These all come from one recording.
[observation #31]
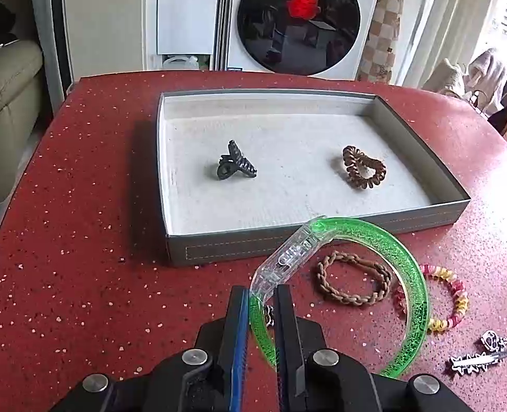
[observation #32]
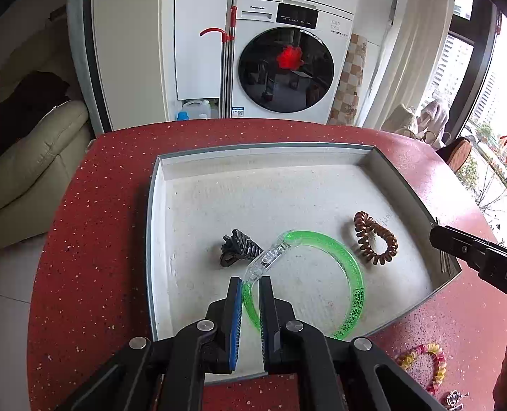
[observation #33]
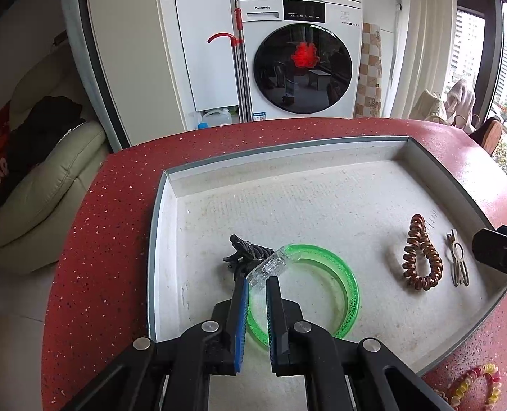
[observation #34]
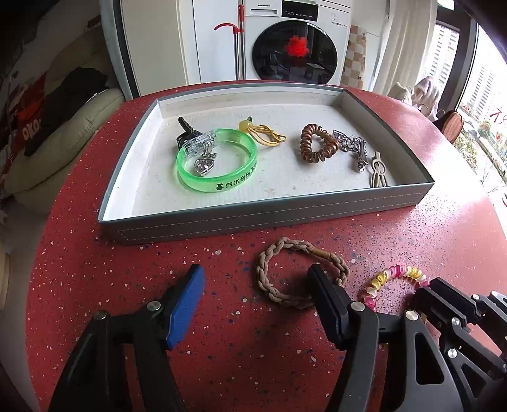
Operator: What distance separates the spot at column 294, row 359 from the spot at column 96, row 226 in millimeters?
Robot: 202 mm.
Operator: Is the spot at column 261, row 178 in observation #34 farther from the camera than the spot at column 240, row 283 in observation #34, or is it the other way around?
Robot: The spot at column 261, row 178 in observation #34.
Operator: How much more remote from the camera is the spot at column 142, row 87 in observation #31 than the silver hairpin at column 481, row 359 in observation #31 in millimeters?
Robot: 244 mm.
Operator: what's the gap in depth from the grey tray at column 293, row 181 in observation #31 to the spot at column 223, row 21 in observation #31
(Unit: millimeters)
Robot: 626 mm.
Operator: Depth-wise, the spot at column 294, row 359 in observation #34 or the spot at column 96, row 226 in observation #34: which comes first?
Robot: The spot at column 294, row 359 in observation #34.
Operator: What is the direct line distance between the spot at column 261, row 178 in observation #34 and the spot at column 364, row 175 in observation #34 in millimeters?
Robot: 106 mm.
